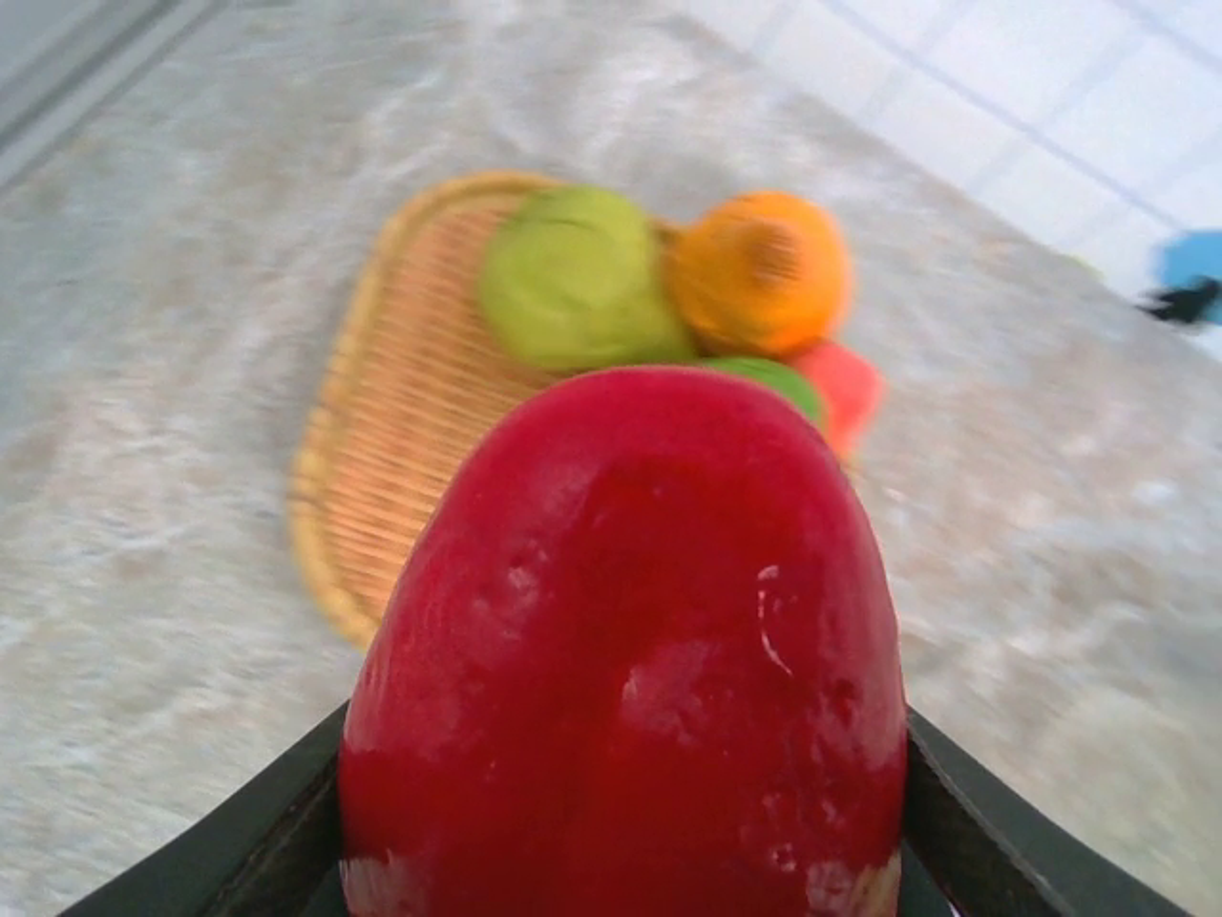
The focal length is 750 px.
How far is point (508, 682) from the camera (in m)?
0.06
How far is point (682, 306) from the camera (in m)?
0.28
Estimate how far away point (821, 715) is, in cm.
6.3
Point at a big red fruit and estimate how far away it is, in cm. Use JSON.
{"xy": [632, 633], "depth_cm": 6.2}
